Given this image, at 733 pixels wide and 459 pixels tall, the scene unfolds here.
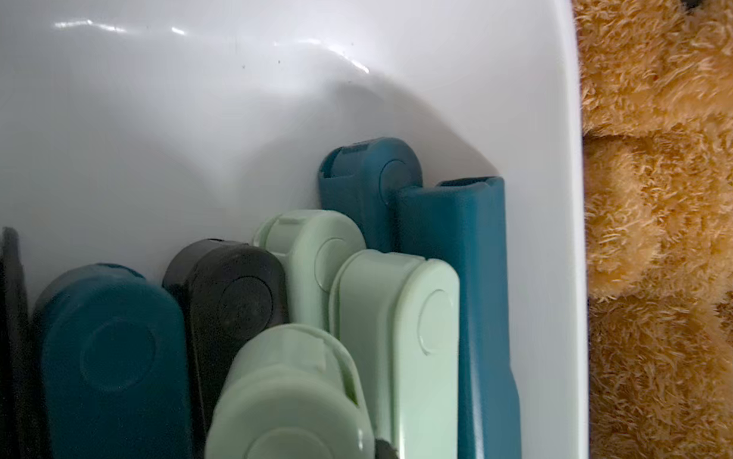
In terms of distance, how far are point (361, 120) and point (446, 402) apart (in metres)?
0.10

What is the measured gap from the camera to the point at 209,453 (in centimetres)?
6.6

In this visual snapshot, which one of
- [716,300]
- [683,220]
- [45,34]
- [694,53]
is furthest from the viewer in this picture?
[716,300]

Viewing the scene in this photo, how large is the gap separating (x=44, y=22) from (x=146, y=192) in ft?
0.14

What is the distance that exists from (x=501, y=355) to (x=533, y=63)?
0.09m

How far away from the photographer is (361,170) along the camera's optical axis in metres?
0.13

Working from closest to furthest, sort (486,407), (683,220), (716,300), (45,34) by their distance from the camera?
1. (45,34)
2. (486,407)
3. (683,220)
4. (716,300)

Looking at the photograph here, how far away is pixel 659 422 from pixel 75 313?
265mm

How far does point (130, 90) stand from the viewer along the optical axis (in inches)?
3.87

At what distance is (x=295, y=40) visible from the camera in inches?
5.15

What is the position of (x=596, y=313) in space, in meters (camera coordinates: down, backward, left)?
(0.045, -0.249, -0.125)

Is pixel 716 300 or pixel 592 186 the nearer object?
pixel 592 186

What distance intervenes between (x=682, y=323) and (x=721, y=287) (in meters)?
0.03

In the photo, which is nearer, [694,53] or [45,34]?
[45,34]

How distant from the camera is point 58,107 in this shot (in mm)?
87

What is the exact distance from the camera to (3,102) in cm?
8.0

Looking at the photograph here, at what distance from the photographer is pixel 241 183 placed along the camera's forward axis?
0.12 metres

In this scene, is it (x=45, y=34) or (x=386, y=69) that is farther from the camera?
(x=386, y=69)

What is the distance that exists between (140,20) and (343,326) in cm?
9.3

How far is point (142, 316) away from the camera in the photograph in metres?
0.08

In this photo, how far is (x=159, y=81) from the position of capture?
10.3 centimetres

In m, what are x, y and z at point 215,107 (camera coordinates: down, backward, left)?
(-0.034, -0.115, 0.046)

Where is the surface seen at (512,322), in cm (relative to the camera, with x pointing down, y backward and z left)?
(3.0, -14.9, -4.9)
